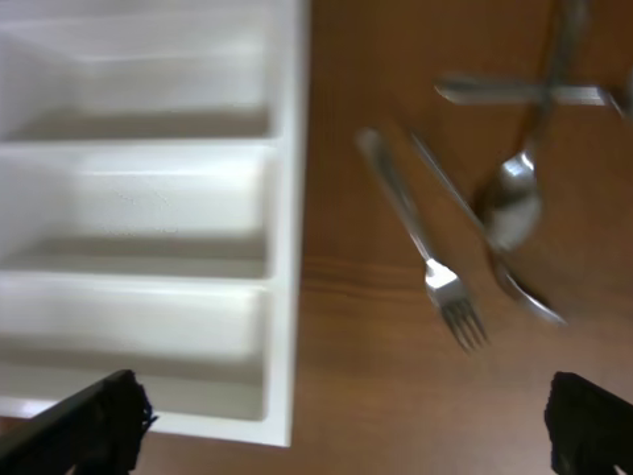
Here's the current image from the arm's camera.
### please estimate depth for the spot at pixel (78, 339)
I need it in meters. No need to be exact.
Approximately 0.39 m.

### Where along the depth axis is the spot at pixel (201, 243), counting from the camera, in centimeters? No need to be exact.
Approximately 37 cm.

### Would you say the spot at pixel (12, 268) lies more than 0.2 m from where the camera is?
Yes.

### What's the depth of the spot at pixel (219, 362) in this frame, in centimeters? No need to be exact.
Approximately 36 cm.

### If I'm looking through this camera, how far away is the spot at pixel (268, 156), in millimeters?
Approximately 314 mm.

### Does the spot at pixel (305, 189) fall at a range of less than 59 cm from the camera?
Yes.

